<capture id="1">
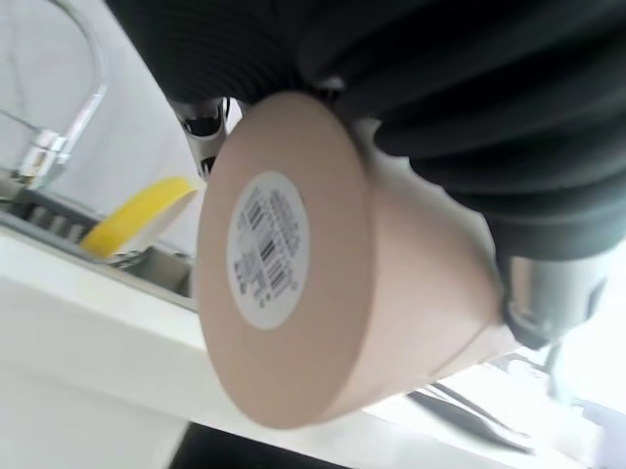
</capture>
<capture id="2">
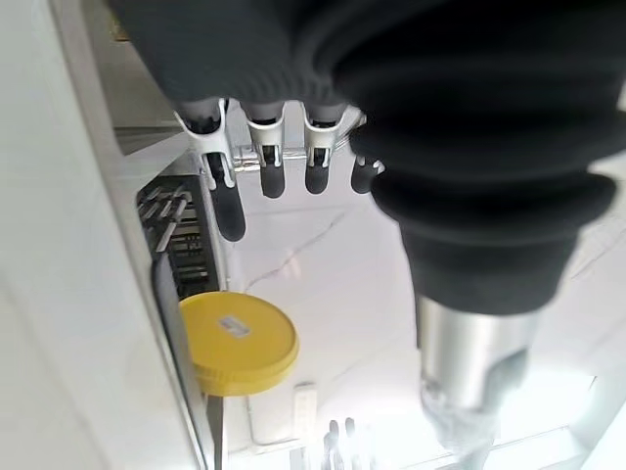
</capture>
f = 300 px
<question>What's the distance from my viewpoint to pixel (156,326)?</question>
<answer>Approx. 17.6 centimetres.</answer>
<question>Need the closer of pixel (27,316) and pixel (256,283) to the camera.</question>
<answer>Pixel (27,316).</answer>
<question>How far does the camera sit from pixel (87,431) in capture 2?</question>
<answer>Approx. 11.7 centimetres.</answer>
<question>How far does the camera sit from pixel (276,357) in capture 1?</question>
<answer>Approx. 7.9 centimetres.</answer>
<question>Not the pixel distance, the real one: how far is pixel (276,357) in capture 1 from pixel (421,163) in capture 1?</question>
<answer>Approx. 5.8 centimetres.</answer>
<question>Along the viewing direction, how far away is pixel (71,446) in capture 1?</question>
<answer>Approx. 17.3 centimetres.</answer>
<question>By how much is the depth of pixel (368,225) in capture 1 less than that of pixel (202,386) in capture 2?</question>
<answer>27.4 centimetres.</answer>
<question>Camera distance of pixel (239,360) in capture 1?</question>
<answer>Approx. 9.0 centimetres.</answer>
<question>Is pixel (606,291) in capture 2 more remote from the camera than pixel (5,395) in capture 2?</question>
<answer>Yes.</answer>
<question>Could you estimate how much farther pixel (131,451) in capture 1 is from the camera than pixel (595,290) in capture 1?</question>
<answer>Approx. 10.9 centimetres.</answer>
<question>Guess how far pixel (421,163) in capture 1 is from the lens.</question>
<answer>Approx. 6.3 centimetres.</answer>
